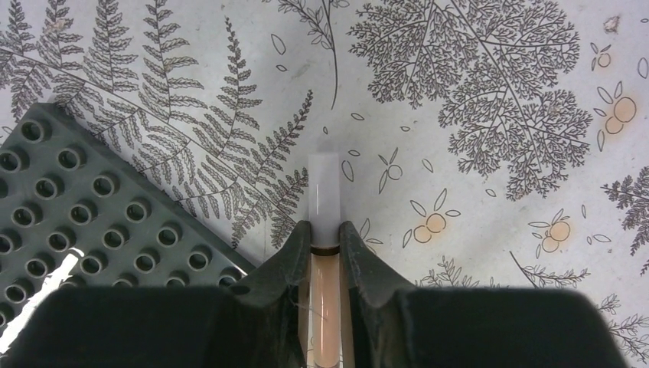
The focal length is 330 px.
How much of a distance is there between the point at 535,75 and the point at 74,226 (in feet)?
0.680

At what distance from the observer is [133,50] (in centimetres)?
13.3

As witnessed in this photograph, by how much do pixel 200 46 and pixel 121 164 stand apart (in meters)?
0.059

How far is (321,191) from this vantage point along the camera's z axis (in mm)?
145

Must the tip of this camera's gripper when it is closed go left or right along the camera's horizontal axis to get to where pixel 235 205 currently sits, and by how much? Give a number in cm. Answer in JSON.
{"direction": "left", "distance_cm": 4.1}

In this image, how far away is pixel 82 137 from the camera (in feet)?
0.437

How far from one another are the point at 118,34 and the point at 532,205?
0.194 metres

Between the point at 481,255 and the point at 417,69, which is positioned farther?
the point at 481,255

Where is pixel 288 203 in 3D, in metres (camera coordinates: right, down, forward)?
(-0.017, 0.007, 0.149)

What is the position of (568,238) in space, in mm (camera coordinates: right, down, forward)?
(116, 24, 158)

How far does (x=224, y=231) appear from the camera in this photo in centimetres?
15.1

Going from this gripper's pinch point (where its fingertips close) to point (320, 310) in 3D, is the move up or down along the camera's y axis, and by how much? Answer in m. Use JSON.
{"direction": "down", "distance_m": 0.039}

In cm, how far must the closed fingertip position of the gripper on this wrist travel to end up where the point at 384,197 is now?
3.0

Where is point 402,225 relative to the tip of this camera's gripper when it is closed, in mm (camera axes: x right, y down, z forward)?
(36, -1, 4)

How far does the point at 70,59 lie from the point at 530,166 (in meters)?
0.202

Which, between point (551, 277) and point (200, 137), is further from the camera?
point (551, 277)

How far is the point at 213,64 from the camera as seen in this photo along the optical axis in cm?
13.5

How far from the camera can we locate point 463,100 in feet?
0.465

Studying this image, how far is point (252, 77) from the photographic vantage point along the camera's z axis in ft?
0.448

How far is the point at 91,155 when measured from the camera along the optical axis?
13.4cm

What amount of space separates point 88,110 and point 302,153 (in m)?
0.091

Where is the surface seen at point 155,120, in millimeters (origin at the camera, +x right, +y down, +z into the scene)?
(-73, -28, 139)

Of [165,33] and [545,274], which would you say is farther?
[545,274]

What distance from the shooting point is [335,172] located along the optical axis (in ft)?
0.474

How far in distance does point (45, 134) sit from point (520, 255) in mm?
214
